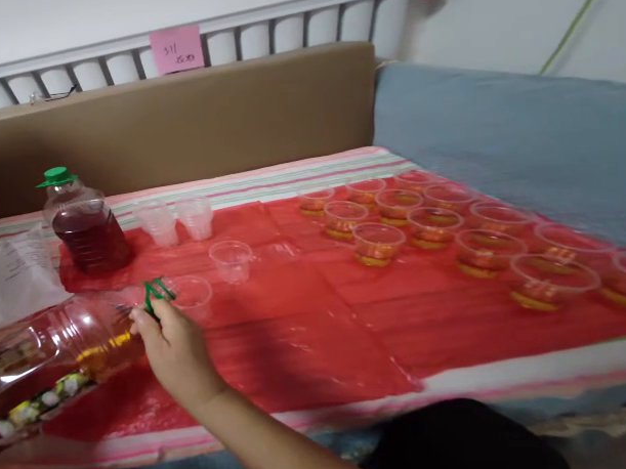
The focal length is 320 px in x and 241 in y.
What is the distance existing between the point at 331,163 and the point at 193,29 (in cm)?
61.8

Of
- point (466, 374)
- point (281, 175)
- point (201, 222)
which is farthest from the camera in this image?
point (281, 175)

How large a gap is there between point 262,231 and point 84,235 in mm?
361

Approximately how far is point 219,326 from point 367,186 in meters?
0.472

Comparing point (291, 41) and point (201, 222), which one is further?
point (291, 41)

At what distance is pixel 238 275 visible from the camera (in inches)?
23.25

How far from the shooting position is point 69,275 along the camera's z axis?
54.7cm

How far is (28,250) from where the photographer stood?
1.680ft

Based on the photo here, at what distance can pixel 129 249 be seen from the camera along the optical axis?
60.9 centimetres

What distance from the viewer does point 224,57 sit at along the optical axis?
2.783 feet

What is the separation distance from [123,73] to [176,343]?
0.934 m

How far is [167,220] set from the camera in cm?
60.1

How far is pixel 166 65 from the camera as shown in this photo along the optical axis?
75.9 cm

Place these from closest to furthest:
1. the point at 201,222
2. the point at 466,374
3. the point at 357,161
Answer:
the point at 466,374, the point at 201,222, the point at 357,161

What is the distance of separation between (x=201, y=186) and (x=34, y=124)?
48.9 centimetres

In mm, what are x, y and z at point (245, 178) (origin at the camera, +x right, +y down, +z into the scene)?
(-154, -187, 877)

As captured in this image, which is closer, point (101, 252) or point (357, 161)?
point (101, 252)

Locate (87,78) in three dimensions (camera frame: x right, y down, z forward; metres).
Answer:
(-0.577, -0.581, 0.687)

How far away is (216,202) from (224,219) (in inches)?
3.77

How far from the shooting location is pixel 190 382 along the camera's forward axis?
29.5 cm

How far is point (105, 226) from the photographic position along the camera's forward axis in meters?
0.517

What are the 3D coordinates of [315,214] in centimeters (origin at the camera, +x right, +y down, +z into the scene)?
(0.8, -5.4, 76.8)
